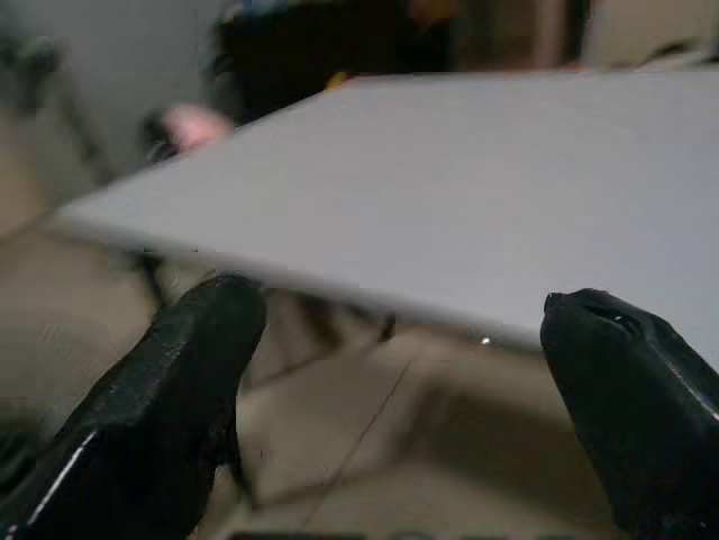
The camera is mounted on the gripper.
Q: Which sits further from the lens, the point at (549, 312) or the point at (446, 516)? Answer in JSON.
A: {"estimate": "point at (446, 516)"}
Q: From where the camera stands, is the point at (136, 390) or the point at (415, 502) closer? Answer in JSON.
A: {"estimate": "point at (136, 390)"}
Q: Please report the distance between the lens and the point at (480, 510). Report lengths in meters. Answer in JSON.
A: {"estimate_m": 0.738}
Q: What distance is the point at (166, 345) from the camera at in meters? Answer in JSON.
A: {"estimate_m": 0.069}
